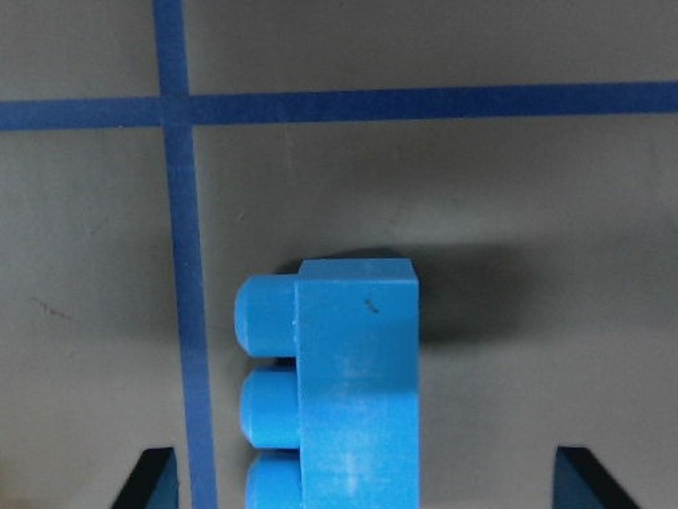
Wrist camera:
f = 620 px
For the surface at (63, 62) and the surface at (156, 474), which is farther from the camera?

the surface at (63, 62)

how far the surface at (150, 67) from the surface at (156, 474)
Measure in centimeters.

13.2 cm

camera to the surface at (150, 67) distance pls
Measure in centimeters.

20.3 cm

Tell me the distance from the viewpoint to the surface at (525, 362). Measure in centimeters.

22.1 cm

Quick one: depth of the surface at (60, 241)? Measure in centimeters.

21.7 cm

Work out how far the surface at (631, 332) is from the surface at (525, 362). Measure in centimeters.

3.7 cm

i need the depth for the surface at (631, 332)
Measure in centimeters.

21.8 cm

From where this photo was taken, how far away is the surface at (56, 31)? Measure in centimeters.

20.2 cm

